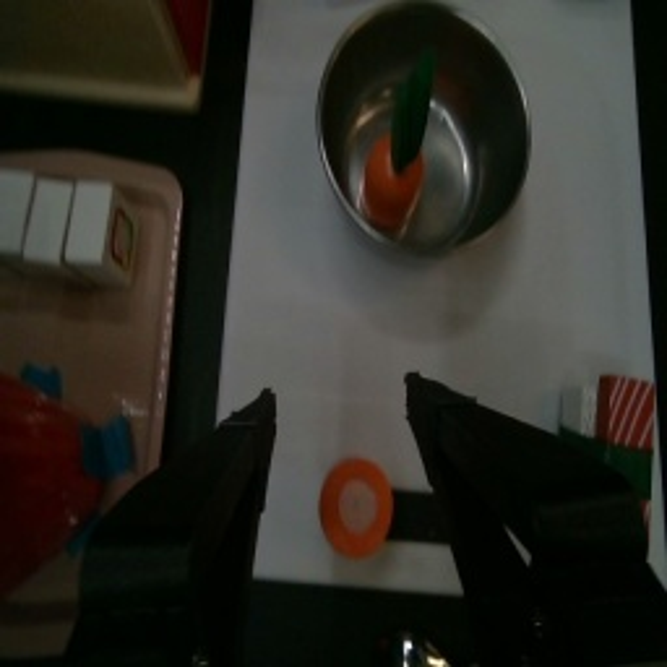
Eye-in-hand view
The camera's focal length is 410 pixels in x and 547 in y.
Q: Who's farther from the camera here, point [212, 87] or point [457, 597]?
A: From the camera's viewpoint, the farther of point [212, 87] and point [457, 597] is point [212, 87].
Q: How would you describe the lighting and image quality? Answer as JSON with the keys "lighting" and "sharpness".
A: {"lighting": "dim", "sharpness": "slightly blurry"}
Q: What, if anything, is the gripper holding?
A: Nothing; its jaws are open
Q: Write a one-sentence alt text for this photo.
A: A dark gripper reaches over a white surface with a round orange piece between its jaws and a metal bowl beyond it.
Q: The point at [496, 160] is less than 0.12 m from camera, true? (yes/no)
A: No.
Q: I'd like to know which is nearer the camera: point [433, 577] or point [616, 110].
A: Between point [433, 577] and point [616, 110], the lens is nearest to point [433, 577].
